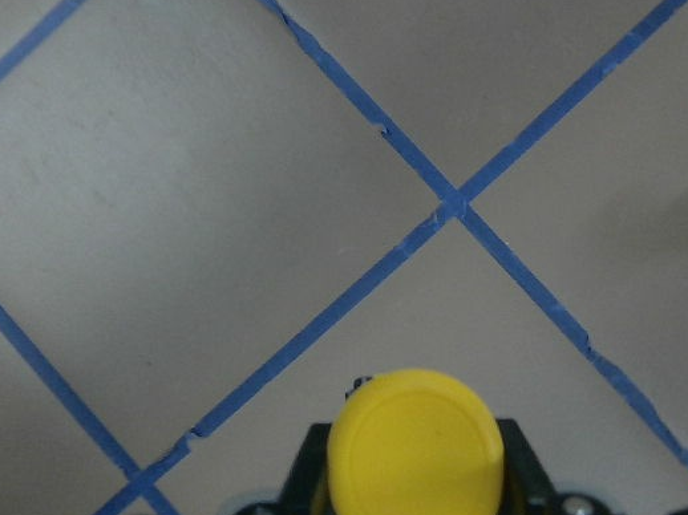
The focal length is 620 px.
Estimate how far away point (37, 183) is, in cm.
36.3
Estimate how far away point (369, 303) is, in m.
0.35
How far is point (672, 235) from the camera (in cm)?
34.4
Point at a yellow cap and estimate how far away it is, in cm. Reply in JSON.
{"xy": [416, 442], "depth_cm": 13.9}
